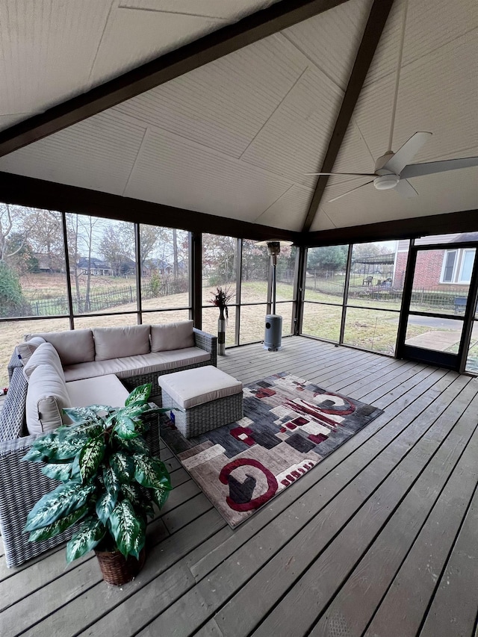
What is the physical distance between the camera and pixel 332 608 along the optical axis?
1.33 metres

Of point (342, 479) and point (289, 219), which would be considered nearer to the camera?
point (342, 479)

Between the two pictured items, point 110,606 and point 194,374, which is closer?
point 110,606

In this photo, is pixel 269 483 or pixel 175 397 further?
pixel 175 397

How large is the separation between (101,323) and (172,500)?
313 centimetres

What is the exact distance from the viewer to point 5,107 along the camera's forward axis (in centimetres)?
219

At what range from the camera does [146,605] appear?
1320 millimetres

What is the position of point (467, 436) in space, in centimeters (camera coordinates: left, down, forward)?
(-242, 125, 277)

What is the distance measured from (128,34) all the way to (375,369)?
5211 millimetres

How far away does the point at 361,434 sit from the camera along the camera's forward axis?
279 centimetres

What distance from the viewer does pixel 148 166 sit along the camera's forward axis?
11.7 feet

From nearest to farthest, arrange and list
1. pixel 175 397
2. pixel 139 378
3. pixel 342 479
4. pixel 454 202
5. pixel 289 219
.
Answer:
pixel 342 479 < pixel 175 397 < pixel 139 378 < pixel 454 202 < pixel 289 219

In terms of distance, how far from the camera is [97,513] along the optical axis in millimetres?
1216

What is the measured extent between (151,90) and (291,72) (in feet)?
4.90

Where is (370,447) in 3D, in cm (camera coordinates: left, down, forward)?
(-129, 128, 258)

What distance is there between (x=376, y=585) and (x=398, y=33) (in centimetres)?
447

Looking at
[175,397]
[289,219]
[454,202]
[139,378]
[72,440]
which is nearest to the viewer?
[72,440]

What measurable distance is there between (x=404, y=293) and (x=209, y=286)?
12.6 feet

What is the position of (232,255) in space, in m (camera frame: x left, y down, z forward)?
(0.14, -1.37, 5.64)

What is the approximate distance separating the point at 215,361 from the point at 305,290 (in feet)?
12.5

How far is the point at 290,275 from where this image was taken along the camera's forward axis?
22.5 ft

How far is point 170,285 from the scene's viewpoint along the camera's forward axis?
4840 mm

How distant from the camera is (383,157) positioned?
7.88 ft
